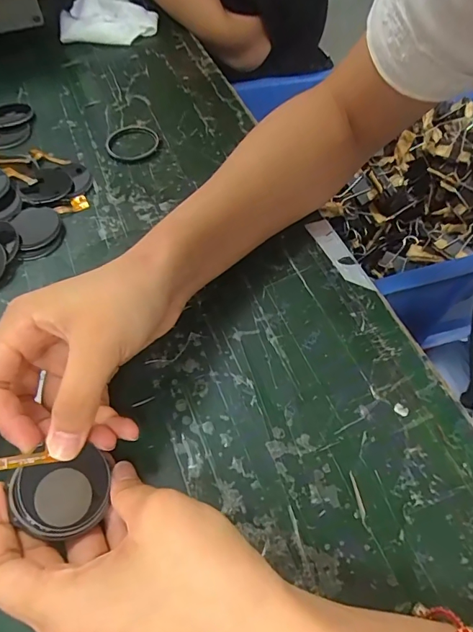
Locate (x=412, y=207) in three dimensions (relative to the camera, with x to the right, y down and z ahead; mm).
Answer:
(202, -125, 505)

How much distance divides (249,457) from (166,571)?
0.089m

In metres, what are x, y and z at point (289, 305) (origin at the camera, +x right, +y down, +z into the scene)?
(0.035, -0.007, 0.290)

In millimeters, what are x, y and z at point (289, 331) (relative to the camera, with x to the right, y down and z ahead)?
(34, 10, 279)

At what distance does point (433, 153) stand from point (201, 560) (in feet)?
1.727

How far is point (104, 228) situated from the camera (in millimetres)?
330

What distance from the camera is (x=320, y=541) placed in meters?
0.212

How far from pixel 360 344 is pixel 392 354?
2.0cm

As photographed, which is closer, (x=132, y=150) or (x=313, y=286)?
(x=313, y=286)

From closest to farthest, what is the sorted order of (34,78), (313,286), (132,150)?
(313,286), (132,150), (34,78)

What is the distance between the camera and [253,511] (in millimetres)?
219

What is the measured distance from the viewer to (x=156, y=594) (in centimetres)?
14.9

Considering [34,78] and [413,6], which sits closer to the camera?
[413,6]

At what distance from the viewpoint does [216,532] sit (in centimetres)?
16.5

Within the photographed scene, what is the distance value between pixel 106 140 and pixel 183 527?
33.3 cm

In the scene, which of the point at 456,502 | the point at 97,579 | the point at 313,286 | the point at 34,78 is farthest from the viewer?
the point at 34,78

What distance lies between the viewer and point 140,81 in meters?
0.440

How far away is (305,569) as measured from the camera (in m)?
0.205

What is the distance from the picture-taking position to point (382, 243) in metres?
0.524

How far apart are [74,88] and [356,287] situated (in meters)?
0.342

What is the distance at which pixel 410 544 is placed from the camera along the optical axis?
0.211 meters

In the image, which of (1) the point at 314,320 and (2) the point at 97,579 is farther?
(1) the point at 314,320

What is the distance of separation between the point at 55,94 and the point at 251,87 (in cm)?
23.6
